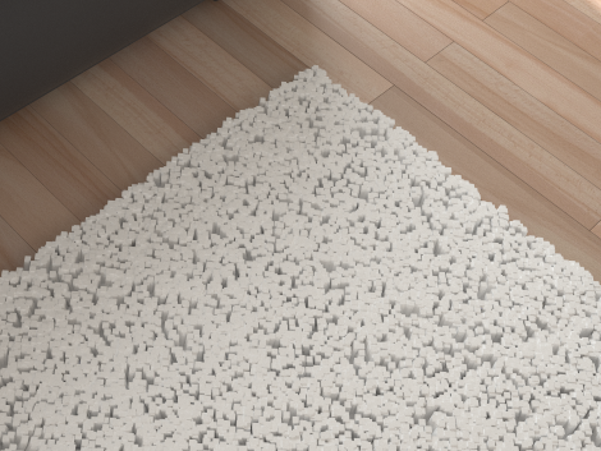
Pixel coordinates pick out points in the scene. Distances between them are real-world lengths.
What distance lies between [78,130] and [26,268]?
288 millimetres

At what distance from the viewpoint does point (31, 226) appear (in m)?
1.72

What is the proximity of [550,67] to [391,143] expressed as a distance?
0.40 m

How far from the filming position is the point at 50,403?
152cm

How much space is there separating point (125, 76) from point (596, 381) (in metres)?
0.90

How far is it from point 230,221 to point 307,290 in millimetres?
163

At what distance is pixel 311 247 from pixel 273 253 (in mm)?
59

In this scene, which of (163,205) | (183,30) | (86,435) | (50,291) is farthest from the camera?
(183,30)

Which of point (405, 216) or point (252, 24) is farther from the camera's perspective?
point (252, 24)

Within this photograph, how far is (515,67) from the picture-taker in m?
2.04

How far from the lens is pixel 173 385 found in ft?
5.10

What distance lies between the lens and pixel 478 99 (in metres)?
1.99

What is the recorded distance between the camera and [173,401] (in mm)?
1557

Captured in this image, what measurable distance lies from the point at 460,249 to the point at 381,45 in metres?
0.47

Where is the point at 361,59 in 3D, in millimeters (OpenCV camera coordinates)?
(109, -299, 2012)

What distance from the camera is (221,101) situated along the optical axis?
191 cm

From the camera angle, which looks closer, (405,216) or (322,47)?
(405,216)

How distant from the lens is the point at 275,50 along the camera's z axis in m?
2.00

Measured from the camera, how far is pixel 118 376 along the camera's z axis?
1.56 m

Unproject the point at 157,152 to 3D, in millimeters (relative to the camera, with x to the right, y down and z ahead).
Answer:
(-233, -119, 1833)

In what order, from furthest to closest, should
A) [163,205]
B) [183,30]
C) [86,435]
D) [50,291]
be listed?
[183,30] → [163,205] → [50,291] → [86,435]

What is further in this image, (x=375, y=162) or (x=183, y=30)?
(x=183, y=30)

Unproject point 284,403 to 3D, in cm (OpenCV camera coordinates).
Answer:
(-2, 24, 156)
